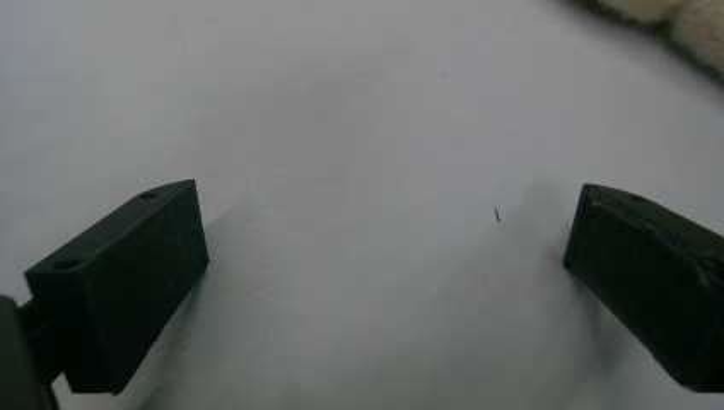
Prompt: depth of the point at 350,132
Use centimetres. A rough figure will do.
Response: 11 centimetres

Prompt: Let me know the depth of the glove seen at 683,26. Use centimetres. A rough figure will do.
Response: 13 centimetres

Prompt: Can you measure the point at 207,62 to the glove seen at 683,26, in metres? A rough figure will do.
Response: 0.17 metres

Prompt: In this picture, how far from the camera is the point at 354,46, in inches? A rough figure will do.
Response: 5 inches

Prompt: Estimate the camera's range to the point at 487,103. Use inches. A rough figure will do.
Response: 5 inches

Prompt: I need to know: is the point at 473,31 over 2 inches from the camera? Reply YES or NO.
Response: YES

